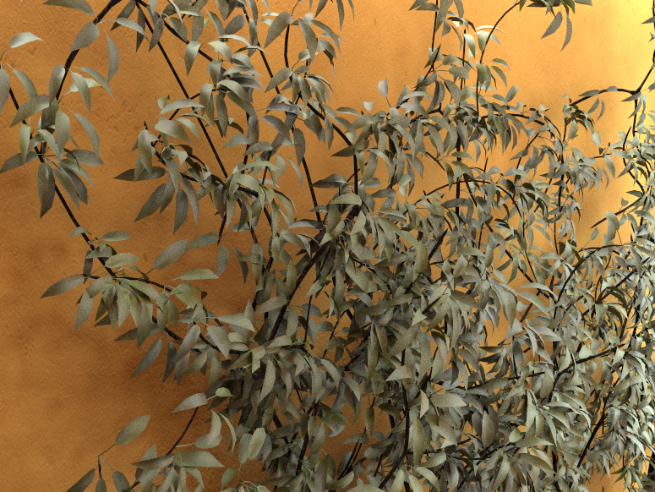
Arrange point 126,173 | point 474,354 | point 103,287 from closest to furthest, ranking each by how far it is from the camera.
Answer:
point 103,287
point 126,173
point 474,354

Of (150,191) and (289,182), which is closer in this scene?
(150,191)

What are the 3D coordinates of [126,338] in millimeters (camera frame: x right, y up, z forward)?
(-375, -173, 1387)

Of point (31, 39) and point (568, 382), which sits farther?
point (568, 382)

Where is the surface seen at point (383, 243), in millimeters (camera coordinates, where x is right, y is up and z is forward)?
(116, 4, 1566)

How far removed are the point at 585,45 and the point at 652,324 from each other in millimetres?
990

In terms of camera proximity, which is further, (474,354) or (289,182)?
(289,182)

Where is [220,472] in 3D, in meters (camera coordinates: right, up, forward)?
(-0.25, -0.52, 1.70)

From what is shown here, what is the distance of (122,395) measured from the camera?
1.55 metres

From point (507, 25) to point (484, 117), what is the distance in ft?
1.89

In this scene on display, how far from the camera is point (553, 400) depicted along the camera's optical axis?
71.7 inches

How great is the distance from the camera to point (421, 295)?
61.9 inches

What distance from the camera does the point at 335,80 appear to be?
1920 millimetres

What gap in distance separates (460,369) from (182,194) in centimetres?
72

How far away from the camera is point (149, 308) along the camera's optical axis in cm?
124

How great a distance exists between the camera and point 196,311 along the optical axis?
1.33 metres

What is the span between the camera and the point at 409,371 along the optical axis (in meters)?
1.35

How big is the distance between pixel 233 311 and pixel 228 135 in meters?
0.40

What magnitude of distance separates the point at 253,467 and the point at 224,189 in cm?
75

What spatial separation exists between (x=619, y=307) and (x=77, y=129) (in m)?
1.46

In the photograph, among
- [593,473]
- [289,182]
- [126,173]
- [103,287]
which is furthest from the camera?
[593,473]

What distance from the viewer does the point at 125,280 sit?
4.44ft

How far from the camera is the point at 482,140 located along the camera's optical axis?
230cm
